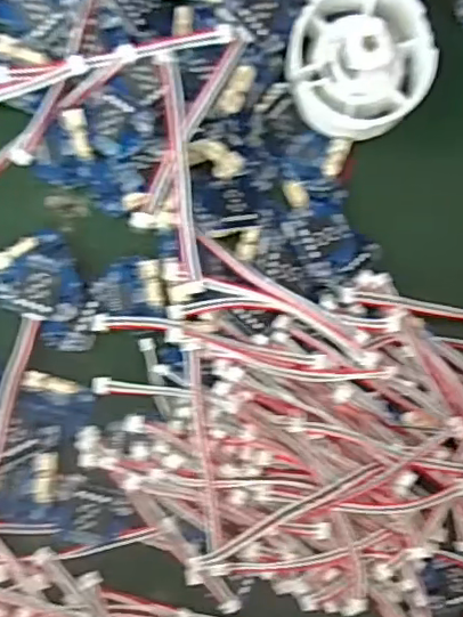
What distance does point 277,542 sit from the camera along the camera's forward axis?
9.52 inches

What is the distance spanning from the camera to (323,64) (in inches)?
10.43

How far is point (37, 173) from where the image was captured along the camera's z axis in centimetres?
26.5

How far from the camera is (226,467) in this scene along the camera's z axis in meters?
0.242

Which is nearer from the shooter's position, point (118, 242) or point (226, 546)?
point (226, 546)

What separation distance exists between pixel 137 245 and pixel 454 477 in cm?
15.9

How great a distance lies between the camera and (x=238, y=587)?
0.803 feet

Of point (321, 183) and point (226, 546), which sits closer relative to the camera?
point (226, 546)

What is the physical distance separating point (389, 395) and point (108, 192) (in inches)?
5.35

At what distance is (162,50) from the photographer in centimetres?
25.7

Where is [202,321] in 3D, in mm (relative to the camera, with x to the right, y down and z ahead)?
(-11, 6, 259)

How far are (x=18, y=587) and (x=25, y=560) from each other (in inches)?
0.40

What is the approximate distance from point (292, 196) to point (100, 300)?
0.087m

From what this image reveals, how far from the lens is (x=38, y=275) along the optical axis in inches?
9.79

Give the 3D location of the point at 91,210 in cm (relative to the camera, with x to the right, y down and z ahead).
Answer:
(-5.5, -3.8, 26.7)

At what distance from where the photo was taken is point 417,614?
9.95 inches

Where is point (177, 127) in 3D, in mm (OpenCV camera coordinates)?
(-20, -66, 253)

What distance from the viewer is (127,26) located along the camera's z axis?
0.267 m

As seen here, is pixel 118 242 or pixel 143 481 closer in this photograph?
pixel 143 481

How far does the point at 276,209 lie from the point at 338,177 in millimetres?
29

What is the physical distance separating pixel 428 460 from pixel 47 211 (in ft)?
0.584
